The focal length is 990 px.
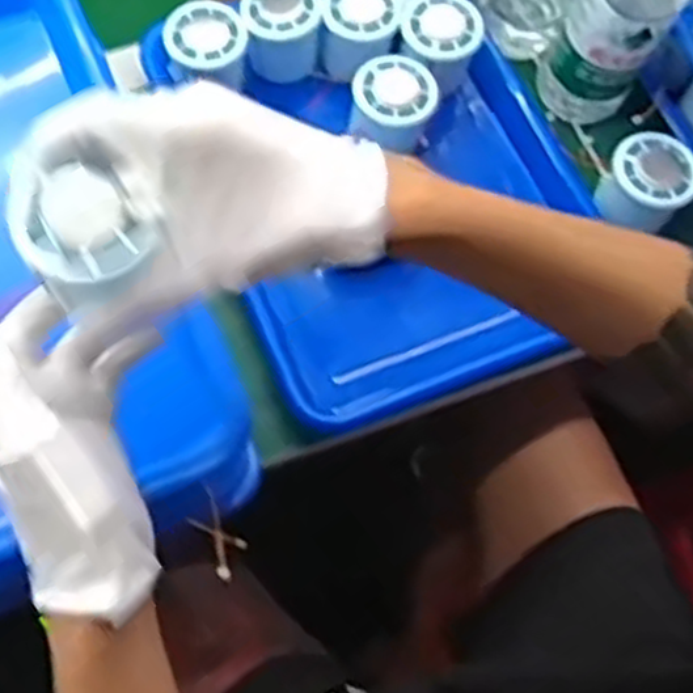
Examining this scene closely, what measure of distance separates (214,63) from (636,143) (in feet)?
0.952

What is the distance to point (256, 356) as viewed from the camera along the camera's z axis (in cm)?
63.3

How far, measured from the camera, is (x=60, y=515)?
0.349 meters

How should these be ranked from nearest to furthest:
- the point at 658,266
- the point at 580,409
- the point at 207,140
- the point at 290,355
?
the point at 207,140 → the point at 658,266 → the point at 290,355 → the point at 580,409

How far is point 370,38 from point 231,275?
1.225 feet

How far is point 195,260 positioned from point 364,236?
0.212ft

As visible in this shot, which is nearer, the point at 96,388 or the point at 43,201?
the point at 43,201

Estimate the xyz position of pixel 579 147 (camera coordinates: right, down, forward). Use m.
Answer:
(0.167, -0.144, 0.721)

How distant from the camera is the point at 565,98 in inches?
28.81

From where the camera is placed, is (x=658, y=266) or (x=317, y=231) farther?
(x=658, y=266)

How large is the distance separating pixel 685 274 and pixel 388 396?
0.812ft

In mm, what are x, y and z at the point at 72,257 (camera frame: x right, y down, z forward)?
(-102, -33, 361)

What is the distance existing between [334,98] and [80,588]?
45.9 cm

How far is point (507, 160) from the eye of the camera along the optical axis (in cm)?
73.0

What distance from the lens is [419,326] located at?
0.659 m

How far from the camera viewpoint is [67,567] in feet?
1.173

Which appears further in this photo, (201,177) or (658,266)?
(658,266)

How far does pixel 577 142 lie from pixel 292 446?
30.5 centimetres

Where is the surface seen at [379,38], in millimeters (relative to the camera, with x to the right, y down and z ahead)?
(23, -217, 689)

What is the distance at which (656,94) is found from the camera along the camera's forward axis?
72.2 centimetres

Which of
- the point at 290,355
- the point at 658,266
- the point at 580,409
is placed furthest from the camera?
the point at 580,409

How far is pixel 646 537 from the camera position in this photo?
2.535 feet

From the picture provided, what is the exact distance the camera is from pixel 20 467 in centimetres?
34.6
